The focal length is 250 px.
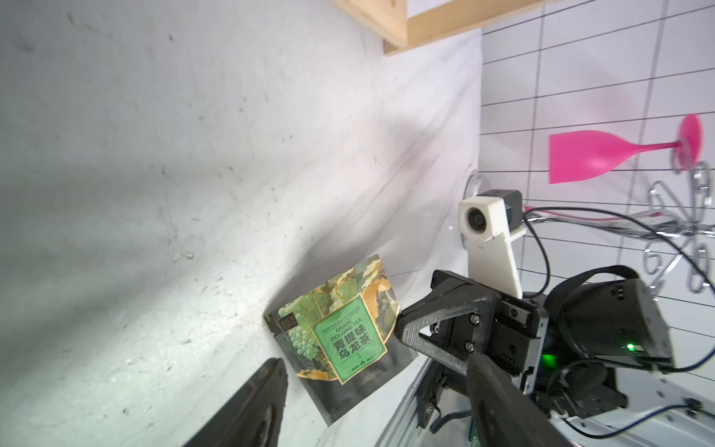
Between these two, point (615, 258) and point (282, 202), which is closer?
point (282, 202)

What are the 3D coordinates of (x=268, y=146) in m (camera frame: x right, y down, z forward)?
(-0.058, -0.042, 0.143)

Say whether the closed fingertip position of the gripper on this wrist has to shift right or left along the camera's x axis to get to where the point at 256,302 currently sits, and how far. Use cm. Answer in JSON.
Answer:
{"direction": "left", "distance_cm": 6.7}

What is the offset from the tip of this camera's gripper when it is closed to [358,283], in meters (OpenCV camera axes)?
(-0.007, -0.016, 0.060)

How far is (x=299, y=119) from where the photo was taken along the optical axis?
0.159 meters

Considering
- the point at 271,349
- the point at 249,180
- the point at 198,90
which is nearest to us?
the point at 198,90

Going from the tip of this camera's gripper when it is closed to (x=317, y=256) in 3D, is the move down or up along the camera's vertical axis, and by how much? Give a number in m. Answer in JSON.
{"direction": "up", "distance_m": 0.028}

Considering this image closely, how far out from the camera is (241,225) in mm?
135

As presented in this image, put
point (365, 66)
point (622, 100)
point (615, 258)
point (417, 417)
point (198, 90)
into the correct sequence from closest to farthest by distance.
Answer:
point (198, 90) → point (365, 66) → point (417, 417) → point (622, 100) → point (615, 258)

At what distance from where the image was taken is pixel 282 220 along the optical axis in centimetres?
15.6

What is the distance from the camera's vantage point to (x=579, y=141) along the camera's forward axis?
1.345 feet

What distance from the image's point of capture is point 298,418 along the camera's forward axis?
0.185 metres

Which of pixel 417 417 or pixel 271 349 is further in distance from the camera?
pixel 417 417

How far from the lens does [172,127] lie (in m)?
0.106

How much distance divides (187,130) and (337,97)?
0.106m

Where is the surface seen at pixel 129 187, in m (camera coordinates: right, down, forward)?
(-0.094, -0.013, 0.097)

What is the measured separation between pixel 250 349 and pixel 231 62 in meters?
0.146

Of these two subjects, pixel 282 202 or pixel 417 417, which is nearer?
pixel 282 202

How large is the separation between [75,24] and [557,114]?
2.117 ft

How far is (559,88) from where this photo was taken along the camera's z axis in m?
0.489

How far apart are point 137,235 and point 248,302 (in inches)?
2.42

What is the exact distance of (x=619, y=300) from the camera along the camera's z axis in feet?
0.649

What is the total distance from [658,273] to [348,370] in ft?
2.018

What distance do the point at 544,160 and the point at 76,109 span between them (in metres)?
0.649

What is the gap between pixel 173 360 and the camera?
11.6cm

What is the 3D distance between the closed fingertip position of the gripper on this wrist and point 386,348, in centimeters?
7.9

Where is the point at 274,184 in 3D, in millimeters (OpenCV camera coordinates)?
(-56, -22, 149)
